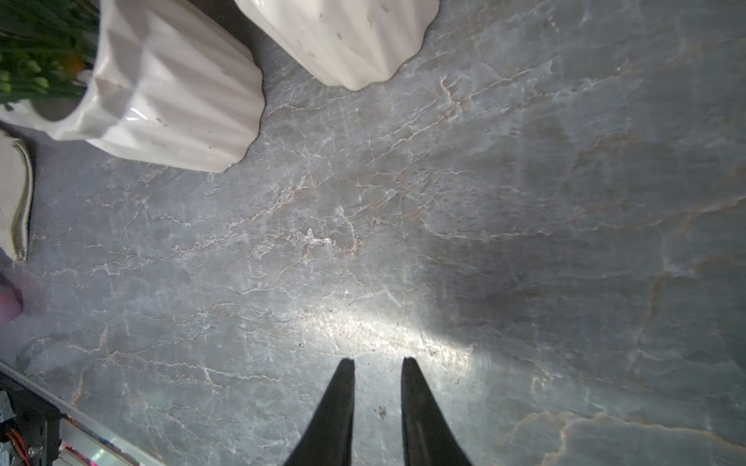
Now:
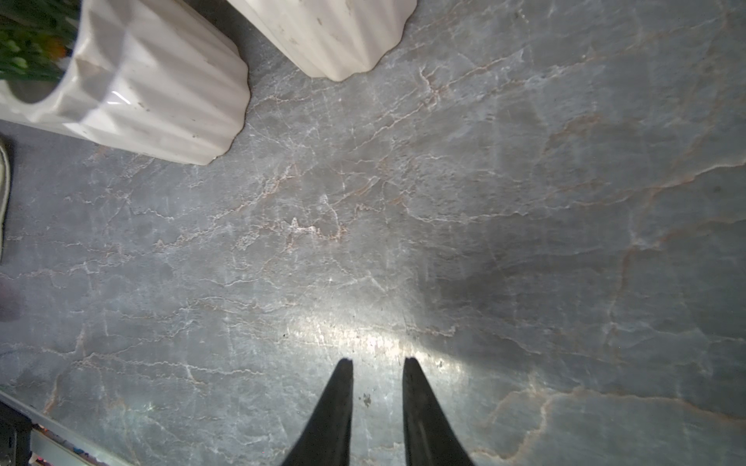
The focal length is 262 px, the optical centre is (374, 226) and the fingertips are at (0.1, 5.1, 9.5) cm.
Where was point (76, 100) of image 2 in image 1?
[97, 119]
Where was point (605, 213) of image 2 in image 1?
[636, 236]
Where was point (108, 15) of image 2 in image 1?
[126, 33]
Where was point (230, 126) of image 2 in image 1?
[246, 135]
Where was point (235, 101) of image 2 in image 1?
[250, 109]
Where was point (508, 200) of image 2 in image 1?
[532, 219]
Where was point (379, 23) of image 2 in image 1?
[400, 34]
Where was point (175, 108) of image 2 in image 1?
[192, 121]
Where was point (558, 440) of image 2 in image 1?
[578, 464]
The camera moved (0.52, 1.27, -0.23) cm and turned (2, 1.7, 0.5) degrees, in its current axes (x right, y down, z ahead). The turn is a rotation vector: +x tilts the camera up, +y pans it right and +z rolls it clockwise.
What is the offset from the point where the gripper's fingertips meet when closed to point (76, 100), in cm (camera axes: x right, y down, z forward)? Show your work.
Same point in image 1: (97, 119)
Lens distortion: small
Corrected for the turn = (97, 119) rotated by (-2, -1.7, -0.5) degrees = (83, 129)
Shift in y = 129 − 100 = 29 px
Pixels from centre = 129 − 226 = -97 px
Depth = (focal length × move down − pixels from centre × move ahead) / shift = (262 × 1.27 − (-97) × (-0.23)) / 29 = (332.74 − 22.31) / 29 = 310.43 / 29 = 10.7 cm
Right of the camera ≈ -12.2 cm
Down from the camera ≈ -4.8 cm
From the fingertips = (right, down, depth) − fingertips = (-12.2, -4.8, 10.7) − (0.1, 5.1, 9.5) = (-12.3, -9.9, 1.2) cm
Is that point where the fingertips would close? no
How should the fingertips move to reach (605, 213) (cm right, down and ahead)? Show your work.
Same point in image 1: (636, 236)
Lens distortion: small
Corrected for the turn = (636, 236) rotated by (-2, -1.7, -0.5) degrees = (621, 243)
Shift in y = 243 − 213 = 30 px
Pixels from centre = 243 − 226 = 17 px
Depth = (focal length × move down − pixels from centre × move ahead) / shift = (262 × 1.27 − 17 × (-0.23)) / 30 = (332.74 − (-3.91)) / 30 = 336.65 / 30 = 11.2 cm
Right of the camera = (x − centre x) × depth / focal length = (605 − 374) × 11.2 / 262 = 9.9 cm
Down from the camera = (y − centre y) × depth / focal length = (213 − 226) × 11.2 / 262 = -0.6 cm
From the fingertips = (right, down, depth) − fingertips = (9.9, -0.6, 11.2) − (0.1, 5.1, 9.5) = (9.8, -5.7, 1.7) cm
Is that point where the fingertips would close? no
